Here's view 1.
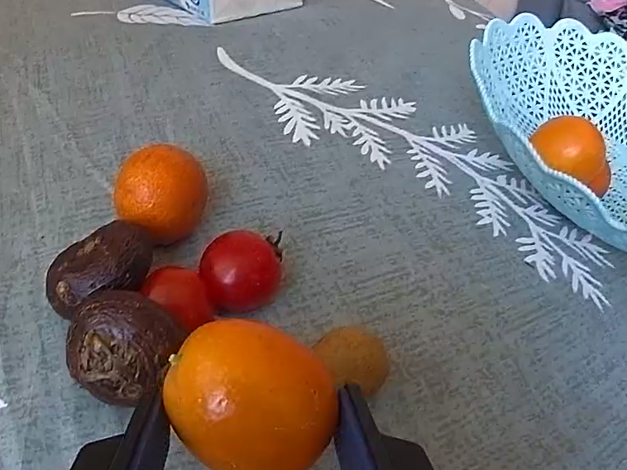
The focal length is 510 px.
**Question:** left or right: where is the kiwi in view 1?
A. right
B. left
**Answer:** B

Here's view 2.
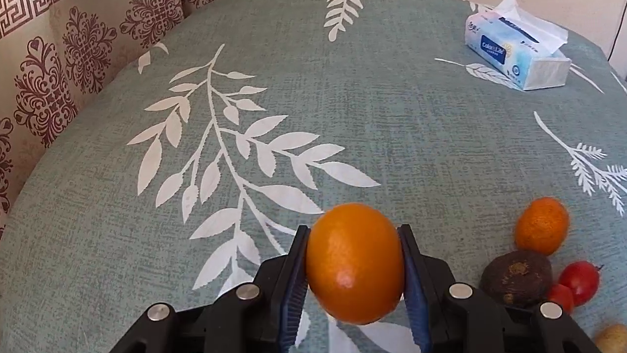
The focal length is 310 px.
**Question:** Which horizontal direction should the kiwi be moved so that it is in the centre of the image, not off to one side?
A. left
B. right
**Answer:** A

